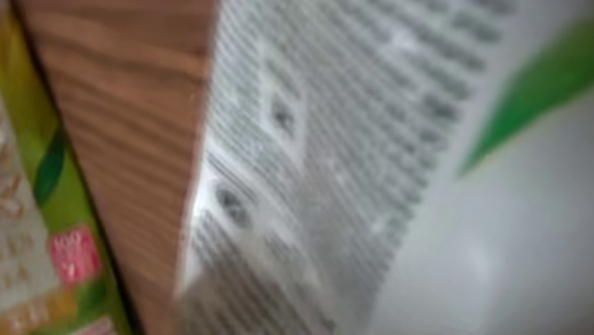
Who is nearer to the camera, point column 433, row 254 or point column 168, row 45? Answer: point column 433, row 254
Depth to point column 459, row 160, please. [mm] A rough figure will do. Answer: 77 mm
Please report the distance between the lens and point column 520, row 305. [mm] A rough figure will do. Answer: 75 mm
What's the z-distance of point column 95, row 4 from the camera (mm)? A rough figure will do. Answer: 128 mm
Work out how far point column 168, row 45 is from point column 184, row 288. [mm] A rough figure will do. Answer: 64 mm
